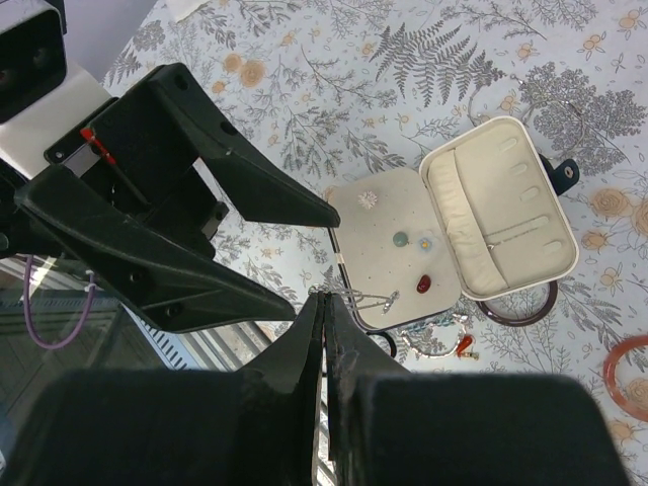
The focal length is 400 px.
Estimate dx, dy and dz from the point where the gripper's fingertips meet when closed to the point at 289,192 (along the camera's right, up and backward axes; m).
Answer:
(-0.021, 0.049, -0.070)

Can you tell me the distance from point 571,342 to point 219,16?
615mm

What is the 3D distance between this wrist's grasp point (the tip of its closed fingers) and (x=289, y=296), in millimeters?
339

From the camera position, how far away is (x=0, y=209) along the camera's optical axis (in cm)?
21.5

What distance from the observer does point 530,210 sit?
0.360 m

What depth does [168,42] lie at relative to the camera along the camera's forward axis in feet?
1.985

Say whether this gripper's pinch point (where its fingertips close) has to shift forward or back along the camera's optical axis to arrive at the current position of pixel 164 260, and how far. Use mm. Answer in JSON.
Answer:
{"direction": "forward", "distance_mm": 19}

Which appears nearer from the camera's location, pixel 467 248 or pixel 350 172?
pixel 467 248

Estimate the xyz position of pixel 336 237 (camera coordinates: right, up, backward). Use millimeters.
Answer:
(9, 11, -412)

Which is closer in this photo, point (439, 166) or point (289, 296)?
point (439, 166)

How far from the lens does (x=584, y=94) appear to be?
39.4 cm

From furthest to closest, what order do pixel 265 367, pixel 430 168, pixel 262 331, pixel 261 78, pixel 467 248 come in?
pixel 261 78
pixel 262 331
pixel 430 168
pixel 467 248
pixel 265 367

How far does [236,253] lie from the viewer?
0.516 meters

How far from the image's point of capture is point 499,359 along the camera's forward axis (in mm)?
393

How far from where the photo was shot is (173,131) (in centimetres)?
21.5

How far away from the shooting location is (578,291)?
376 millimetres

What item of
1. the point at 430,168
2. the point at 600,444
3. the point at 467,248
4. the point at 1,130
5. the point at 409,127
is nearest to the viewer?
the point at 600,444

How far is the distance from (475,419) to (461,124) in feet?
1.476

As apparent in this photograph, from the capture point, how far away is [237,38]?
1.831 feet

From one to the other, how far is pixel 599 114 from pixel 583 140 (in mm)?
29

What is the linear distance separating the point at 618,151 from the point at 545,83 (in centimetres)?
10.0

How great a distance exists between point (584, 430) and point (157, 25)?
0.749 m

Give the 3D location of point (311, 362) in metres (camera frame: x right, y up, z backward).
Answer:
(-0.003, -0.024, -0.082)

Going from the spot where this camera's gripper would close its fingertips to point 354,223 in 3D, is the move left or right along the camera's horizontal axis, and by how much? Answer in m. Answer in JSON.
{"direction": "right", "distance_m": 0.029}

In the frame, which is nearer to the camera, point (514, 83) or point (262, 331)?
point (514, 83)

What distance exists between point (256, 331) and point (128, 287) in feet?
1.040

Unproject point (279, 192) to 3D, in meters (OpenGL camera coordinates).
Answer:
(-0.027, 0.031, -0.222)
